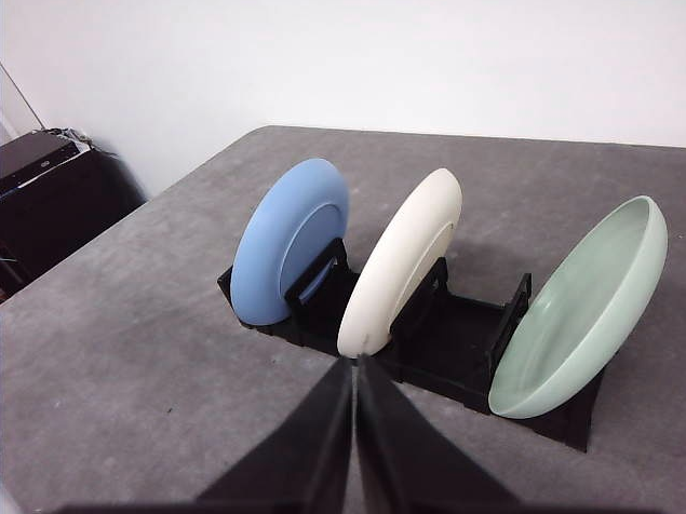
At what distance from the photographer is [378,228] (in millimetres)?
698

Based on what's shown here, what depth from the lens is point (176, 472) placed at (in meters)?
0.474

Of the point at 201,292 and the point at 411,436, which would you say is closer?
the point at 411,436

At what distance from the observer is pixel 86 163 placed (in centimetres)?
165.4

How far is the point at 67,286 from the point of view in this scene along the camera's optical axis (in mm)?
811

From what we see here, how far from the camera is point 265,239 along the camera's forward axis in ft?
1.500

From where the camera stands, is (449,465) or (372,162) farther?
(372,162)

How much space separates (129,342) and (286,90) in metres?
0.612

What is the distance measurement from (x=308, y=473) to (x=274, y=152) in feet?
3.184

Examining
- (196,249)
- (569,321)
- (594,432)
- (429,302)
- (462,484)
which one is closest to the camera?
(462,484)

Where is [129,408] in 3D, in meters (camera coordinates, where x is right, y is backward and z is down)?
(-0.241, -0.560, 0.171)

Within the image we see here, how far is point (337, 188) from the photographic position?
0.527m

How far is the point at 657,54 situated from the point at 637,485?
1.683ft

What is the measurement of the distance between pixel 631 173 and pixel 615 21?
0.625 feet

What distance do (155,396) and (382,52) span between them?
2.091 feet

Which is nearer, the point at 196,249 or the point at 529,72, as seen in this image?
the point at 529,72

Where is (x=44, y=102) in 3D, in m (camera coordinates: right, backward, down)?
(-1.059, -1.762, -0.552)

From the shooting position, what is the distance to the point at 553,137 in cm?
74.7

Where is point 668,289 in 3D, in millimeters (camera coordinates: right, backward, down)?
(321, -479, 33)

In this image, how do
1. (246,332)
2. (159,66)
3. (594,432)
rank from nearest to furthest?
(594,432) → (246,332) → (159,66)

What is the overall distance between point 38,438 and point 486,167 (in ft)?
2.237

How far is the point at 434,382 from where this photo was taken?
45.6 centimetres

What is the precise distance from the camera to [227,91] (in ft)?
3.723
